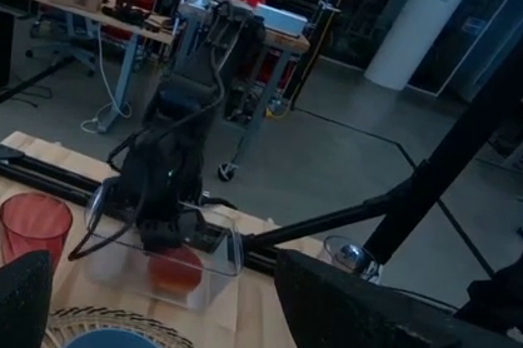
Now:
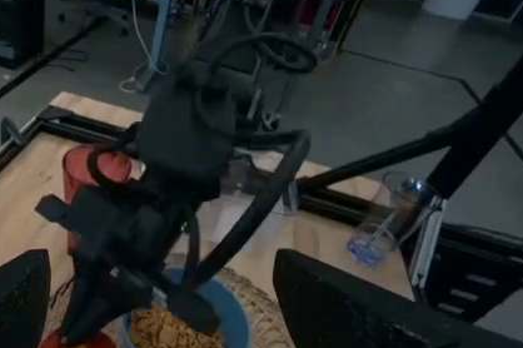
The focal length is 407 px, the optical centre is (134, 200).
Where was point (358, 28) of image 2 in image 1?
[309, 89]
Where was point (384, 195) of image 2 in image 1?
[327, 257]
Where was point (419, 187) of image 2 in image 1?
[357, 253]
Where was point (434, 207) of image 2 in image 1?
[372, 272]
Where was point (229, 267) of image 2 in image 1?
[170, 326]
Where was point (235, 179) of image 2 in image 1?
[184, 233]
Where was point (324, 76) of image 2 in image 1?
[278, 131]
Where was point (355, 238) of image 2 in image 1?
hidden
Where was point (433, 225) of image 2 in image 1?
hidden
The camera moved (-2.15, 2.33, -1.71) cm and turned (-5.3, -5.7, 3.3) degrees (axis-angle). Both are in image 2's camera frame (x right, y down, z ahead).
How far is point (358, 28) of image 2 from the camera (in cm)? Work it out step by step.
Same point in image 1: (309, 89)
Lens distortion: small
Without the rotation = (309, 89) rotated by (5.3, 5.7, -3.3) degrees = (358, 28)
Shift in x = 358 - 358 = 0 px, too small to triangulate
Depth by eye: about 489.9 cm
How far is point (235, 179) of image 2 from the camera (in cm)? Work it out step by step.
Same point in image 1: (184, 233)
Lens distortion: small
Without the rotation = (184, 233) rotated by (5.3, 5.7, -3.3) degrees = (226, 191)
Shift in y = 191 - 179 = 12 px
Pixels from centre = 191 - 200 = -9 px
Depth = (focal length * move down - pixels from centre * move ahead) / shift = (407 * 2.33 - (-9) * (-1.71)) / 12 = (948.31 - 15.39) / 12 = 932.92 / 12 = 77.7 cm
